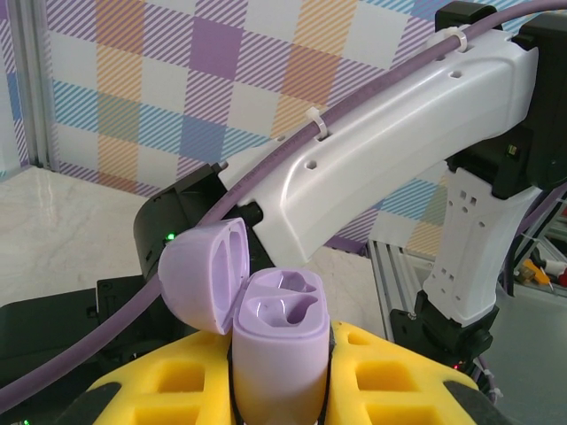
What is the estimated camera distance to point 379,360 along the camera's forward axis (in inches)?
2.63

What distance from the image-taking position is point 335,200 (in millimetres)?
183

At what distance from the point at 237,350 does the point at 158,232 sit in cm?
12.4

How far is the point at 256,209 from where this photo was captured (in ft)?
0.540

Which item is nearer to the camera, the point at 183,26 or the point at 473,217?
the point at 473,217

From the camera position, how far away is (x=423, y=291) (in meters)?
0.438

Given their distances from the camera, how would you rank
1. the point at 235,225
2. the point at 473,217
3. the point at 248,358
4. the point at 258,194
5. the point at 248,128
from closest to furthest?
the point at 248,358 → the point at 235,225 → the point at 258,194 → the point at 473,217 → the point at 248,128

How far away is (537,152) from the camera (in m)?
0.222

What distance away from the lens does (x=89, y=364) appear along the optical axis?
0.177 m

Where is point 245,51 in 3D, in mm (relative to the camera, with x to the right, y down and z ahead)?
(-58, -290, 619)

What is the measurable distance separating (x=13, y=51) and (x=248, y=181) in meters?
0.707

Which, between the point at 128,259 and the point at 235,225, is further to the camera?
the point at 128,259

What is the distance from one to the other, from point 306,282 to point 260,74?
615mm

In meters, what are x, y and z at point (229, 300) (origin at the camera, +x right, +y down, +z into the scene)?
(-0.011, 0.019, 0.076)

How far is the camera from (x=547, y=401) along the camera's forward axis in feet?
1.650

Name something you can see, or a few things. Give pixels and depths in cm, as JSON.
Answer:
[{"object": "lilac case", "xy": [279, 341], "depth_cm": 6.2}]

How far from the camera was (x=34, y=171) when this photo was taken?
68.2 centimetres

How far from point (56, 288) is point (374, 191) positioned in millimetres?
455
